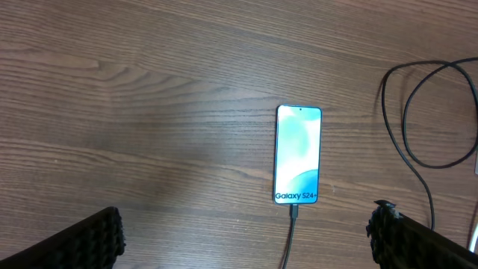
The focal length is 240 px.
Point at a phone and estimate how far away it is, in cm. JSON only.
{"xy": [299, 119], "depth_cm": 38.6}
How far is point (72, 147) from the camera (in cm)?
33.3
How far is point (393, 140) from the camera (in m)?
0.409
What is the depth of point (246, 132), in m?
0.380
